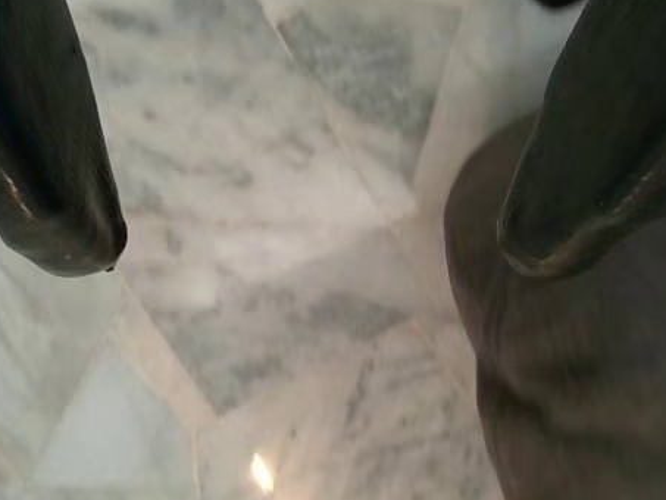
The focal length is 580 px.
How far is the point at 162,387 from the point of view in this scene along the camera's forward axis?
739mm

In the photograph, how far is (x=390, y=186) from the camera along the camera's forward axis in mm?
650

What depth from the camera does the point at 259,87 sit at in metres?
0.64

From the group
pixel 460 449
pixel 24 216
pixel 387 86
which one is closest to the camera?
pixel 24 216

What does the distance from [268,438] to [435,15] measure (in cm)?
54.0

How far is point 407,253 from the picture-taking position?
0.67 m

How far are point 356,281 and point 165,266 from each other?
9.14 inches

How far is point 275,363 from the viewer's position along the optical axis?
2.344ft

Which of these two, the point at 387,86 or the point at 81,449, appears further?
the point at 81,449

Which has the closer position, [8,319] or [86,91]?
[86,91]

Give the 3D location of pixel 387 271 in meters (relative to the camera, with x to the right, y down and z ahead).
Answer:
(0.063, 0.026, 0.673)

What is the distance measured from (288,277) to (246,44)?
0.26 meters

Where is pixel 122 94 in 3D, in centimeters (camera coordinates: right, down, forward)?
(-23.6, -17.3, 65.1)

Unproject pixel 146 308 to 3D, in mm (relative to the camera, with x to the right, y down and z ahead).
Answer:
(-233, 74, 713)

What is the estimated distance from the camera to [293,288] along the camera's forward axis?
0.69 meters

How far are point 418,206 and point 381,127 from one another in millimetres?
96

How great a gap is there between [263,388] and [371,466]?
17.4cm

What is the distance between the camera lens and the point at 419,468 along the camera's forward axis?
2.408ft

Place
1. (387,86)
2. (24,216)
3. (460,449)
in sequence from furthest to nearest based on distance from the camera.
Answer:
(460,449)
(387,86)
(24,216)

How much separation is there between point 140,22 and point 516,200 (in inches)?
24.77

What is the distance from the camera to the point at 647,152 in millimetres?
68

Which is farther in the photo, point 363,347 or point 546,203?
point 363,347

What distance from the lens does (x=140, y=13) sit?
62.8 cm
